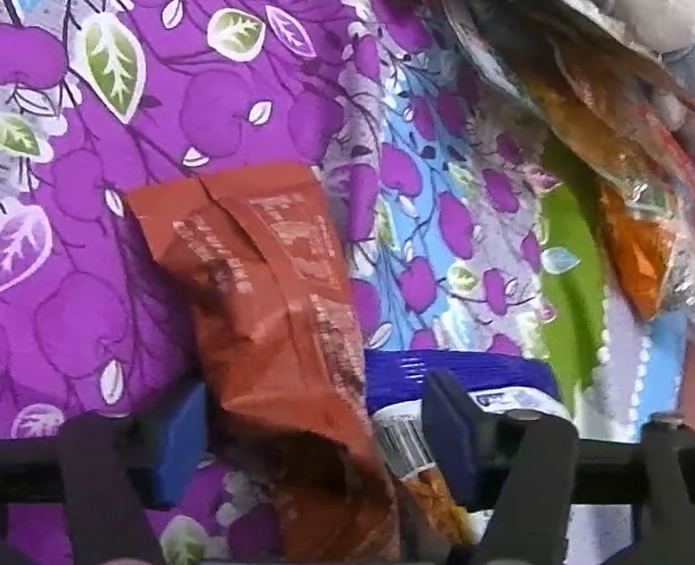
Tell me how far into the scene the point at column 650, row 358 sits, measured from the camera. Give it in centimeters. Roughly is fine. Digits only.
Answer: 32
Checking: how far is the point at column 236, row 124 from my camera right now, in centimeters? Roughly is fine. Digits only.
Answer: 19
Which of these two is further from the camera: the point at column 206, row 135, the point at column 119, row 516?
Answer: point at column 206, row 135
Camera-to-point at column 522, row 1 range, in centimeters? Roughly is fine. Digits only.
Answer: 28
Quick one: depth of the point at column 481, row 272, in centimeters? Roughly is fine. Digits only.
Answer: 25
What's the distance from my viewpoint to the point at column 29, row 259, in centimeters? Roughly is fine. Digits only.
Answer: 14
